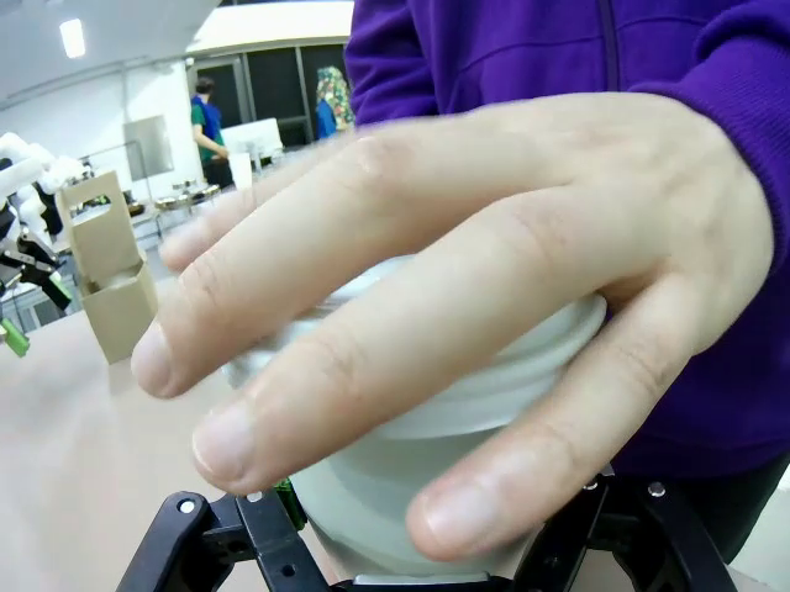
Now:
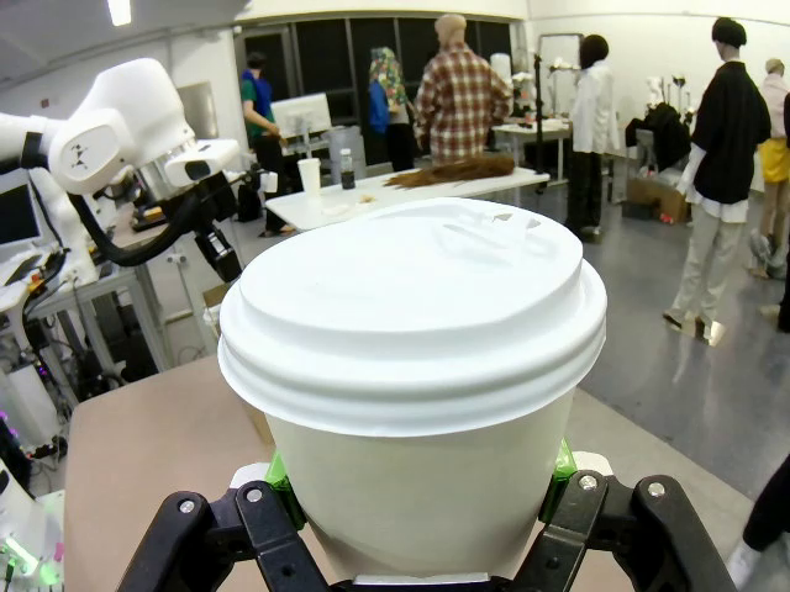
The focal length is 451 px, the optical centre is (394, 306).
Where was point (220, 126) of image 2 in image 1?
[174, 158]
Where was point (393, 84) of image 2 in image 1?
[340, 102]
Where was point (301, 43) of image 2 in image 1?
[253, 73]
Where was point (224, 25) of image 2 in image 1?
[176, 57]
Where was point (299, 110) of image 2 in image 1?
[250, 135]
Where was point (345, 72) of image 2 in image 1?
[297, 100]
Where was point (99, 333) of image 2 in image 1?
hidden
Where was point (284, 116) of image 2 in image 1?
[235, 141]
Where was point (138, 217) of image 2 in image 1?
hidden
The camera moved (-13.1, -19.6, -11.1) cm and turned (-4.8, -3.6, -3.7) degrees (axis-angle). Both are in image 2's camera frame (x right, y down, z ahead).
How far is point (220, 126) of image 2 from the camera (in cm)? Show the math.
Same point in image 1: (174, 158)
Lens distortion: too large to triangulate
Depth by eye: about 567.5 cm
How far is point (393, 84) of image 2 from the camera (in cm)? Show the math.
Same point in image 1: (340, 102)
Lens distortion: too large to triangulate
Depth by eye: about 421.0 cm
